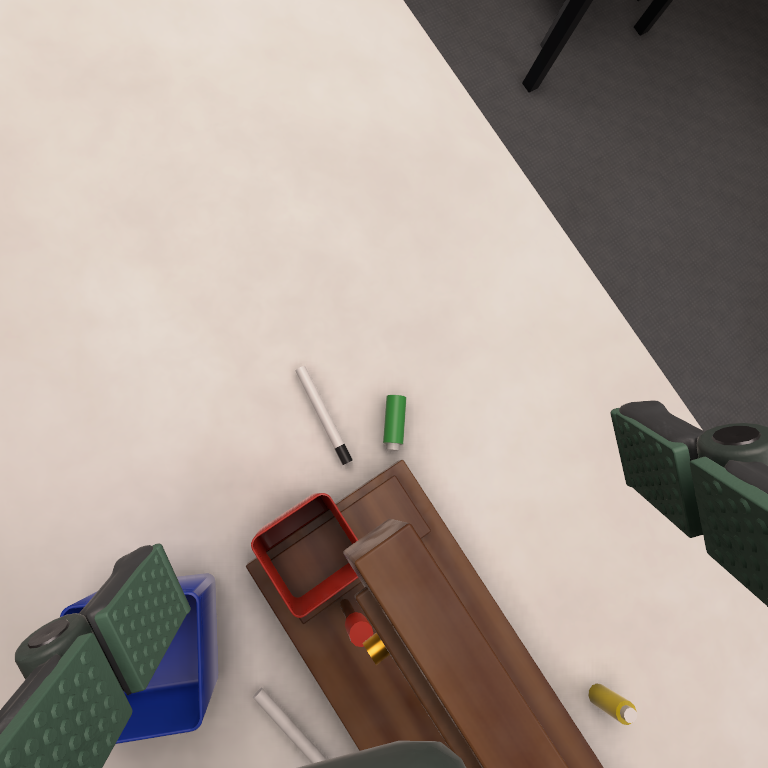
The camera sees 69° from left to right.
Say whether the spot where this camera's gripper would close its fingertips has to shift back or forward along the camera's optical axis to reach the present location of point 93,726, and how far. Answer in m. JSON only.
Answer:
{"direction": "back", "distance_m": 0.047}

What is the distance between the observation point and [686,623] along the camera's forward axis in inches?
28.91

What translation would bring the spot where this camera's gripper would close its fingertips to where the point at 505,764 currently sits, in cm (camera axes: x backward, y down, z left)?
(-14.0, 17.1, -6.5)

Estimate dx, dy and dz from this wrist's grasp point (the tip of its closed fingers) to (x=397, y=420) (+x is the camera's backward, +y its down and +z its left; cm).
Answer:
(-52.5, 0.7, -1.4)

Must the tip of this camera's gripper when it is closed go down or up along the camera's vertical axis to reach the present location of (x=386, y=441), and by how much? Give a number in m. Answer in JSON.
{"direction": "down", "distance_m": 0.032}

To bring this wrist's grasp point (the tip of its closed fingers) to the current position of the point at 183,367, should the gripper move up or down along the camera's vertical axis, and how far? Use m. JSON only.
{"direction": "up", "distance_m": 0.059}

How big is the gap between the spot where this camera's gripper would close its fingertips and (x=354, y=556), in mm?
176

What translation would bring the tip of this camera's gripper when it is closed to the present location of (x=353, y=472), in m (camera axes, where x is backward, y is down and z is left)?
(-0.529, 0.072, 0.040)

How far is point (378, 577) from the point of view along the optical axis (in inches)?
12.40

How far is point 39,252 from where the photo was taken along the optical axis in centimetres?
68.1

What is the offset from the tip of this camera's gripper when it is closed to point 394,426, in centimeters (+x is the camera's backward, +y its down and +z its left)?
(-52.3, 1.4, -1.1)

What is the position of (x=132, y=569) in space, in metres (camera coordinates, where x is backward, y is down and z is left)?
(-0.155, 0.052, 0.070)

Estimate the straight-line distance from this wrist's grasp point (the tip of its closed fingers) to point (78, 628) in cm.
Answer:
8.5

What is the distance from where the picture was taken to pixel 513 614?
0.697 metres

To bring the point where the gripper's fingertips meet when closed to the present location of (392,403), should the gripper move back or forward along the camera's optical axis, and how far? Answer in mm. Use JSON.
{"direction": "forward", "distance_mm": 529}

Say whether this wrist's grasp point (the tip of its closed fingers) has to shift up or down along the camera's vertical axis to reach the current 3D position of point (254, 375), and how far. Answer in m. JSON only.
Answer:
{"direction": "up", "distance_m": 0.049}

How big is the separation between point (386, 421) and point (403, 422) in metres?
0.021

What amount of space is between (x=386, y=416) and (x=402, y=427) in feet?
0.080

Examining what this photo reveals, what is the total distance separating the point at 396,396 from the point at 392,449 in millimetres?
66

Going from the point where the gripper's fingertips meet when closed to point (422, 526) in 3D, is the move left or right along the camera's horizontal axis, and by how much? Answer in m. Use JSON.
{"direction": "right", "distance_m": 0.044}
